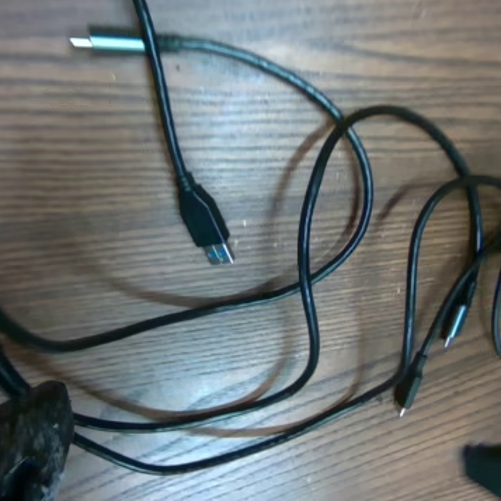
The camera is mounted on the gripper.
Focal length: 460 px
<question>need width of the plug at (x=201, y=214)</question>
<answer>1.7 cm</answer>
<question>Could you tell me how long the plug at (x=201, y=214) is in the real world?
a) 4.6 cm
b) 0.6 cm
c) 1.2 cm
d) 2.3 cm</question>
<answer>a) 4.6 cm</answer>
